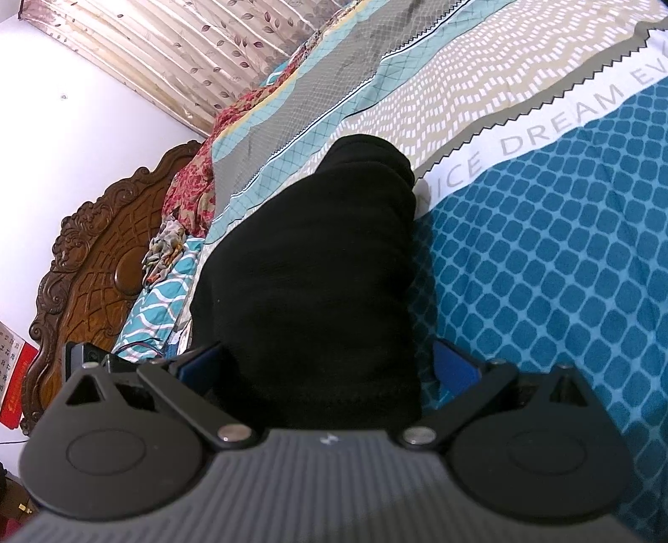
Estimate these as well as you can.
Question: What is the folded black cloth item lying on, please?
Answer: A patterned bedspread

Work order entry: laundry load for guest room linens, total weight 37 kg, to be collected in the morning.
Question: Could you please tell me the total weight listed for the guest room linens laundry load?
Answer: 37 kg

Question: From this vantage point, how far off is the carved wooden headboard at pixel (95, 267)? Answer in meters. Number only.
Answer: 0.984

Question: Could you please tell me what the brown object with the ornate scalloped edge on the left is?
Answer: It is the carved headboard of a bed.

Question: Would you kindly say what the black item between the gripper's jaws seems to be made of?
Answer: Fabric

